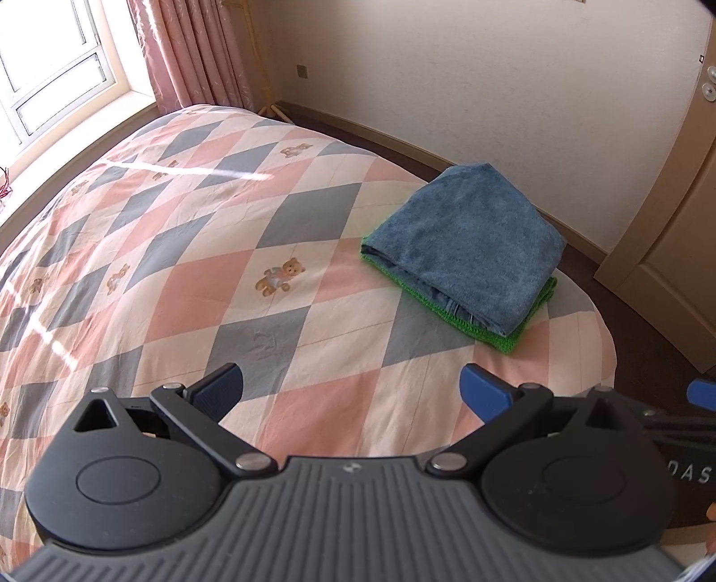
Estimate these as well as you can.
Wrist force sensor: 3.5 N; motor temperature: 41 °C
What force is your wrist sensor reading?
My wrist force sensor reads 3.5 N.
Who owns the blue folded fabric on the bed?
Can't tell from the photo.
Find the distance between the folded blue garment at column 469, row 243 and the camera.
45.1 cm
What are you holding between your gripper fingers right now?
Nothing, the gripper is empty.
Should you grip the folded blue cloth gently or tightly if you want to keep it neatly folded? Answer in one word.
Gently
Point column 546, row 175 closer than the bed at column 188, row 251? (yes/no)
no
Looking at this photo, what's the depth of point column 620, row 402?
7.1 cm
